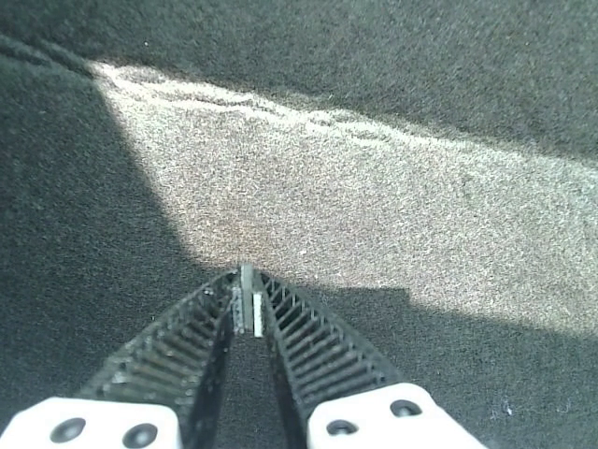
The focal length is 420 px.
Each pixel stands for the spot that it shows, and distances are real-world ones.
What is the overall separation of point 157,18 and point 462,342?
8.10 inches

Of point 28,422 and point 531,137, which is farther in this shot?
point 531,137

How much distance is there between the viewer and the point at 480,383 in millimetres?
223

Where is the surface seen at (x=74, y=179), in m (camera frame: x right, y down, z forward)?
(-0.096, -0.017, 0.191)

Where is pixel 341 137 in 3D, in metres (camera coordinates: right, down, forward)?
(0.023, -0.035, 0.185)

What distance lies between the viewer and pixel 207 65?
0.578ft

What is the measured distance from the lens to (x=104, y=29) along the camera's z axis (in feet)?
0.56

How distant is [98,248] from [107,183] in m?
0.03

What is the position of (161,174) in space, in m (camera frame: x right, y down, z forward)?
(-0.057, -0.019, 0.190)

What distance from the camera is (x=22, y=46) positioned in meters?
0.17

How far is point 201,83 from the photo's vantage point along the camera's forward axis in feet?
0.58

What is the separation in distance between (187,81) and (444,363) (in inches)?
7.27

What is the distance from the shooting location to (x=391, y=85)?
179 mm

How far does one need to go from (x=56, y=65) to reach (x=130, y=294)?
106mm

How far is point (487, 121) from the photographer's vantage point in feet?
0.60

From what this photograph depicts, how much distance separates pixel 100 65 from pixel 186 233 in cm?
7.9

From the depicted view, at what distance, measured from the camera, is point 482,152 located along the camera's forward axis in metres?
0.19

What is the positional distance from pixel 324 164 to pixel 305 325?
0.312 feet

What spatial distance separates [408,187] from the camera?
192 mm

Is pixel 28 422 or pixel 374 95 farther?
pixel 374 95

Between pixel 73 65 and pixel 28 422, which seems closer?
pixel 28 422
